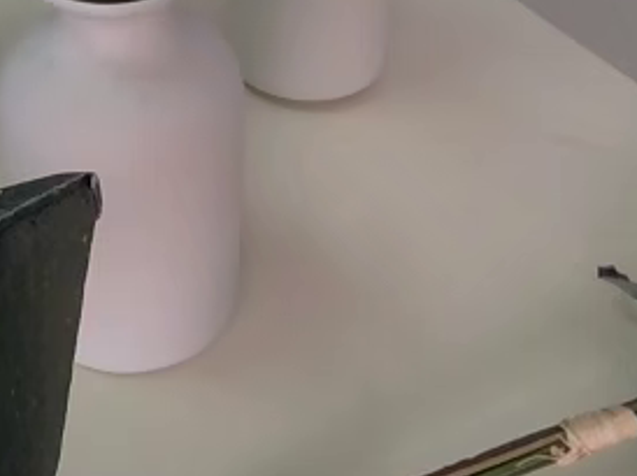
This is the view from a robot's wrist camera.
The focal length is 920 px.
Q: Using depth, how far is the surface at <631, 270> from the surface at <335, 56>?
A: ~6 in.
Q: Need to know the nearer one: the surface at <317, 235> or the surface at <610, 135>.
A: The surface at <317, 235>.
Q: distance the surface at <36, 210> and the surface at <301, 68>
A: ~13 in.
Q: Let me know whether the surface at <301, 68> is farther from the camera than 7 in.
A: Yes.
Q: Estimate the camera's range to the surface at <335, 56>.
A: ~16 in.
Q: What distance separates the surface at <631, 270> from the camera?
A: ~15 in.
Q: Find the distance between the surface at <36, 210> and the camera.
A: ~3 in.
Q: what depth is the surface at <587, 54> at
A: ~19 in.
